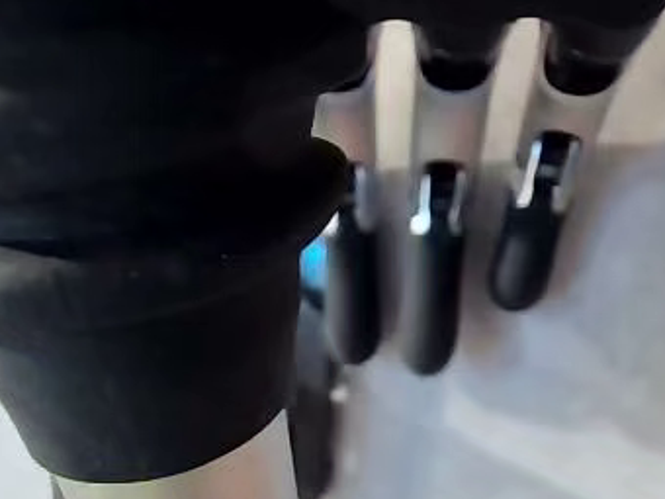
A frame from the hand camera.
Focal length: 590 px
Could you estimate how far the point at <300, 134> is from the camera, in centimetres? 6.5
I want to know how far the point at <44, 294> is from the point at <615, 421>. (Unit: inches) 5.2
